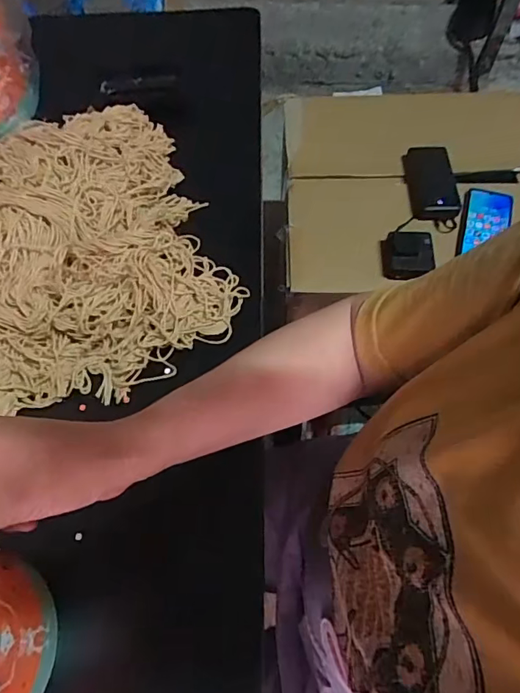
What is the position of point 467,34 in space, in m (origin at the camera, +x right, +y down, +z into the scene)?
(0.787, -1.182, 1.845)

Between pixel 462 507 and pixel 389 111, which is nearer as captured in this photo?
pixel 462 507

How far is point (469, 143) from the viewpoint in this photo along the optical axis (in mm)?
1292

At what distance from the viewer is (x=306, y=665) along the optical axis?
0.49 metres

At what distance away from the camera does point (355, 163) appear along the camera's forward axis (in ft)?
4.26

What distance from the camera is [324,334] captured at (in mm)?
365

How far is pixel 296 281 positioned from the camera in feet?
2.70

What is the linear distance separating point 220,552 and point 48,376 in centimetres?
26.0

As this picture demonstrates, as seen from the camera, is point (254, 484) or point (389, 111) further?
point (389, 111)

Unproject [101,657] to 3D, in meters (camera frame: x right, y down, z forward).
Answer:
(-0.140, 0.275, 0.430)

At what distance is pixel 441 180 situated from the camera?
0.93 m

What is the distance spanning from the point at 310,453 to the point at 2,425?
0.38 meters

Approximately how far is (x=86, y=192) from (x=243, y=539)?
0.40 metres

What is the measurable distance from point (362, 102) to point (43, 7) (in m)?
0.98

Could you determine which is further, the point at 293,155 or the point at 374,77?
the point at 374,77

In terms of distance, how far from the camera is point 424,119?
1.22 m

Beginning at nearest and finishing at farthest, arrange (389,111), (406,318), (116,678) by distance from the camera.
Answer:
(406,318)
(116,678)
(389,111)

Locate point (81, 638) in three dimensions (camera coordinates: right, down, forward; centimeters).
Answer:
(-15.9, 25.9, 43.3)

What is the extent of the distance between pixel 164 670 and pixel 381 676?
0.872 ft

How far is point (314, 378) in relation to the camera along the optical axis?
359 mm

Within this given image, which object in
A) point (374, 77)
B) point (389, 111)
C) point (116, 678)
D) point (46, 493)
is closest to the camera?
point (46, 493)

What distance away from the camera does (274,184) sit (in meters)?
1.69

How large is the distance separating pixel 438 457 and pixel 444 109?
1195 mm
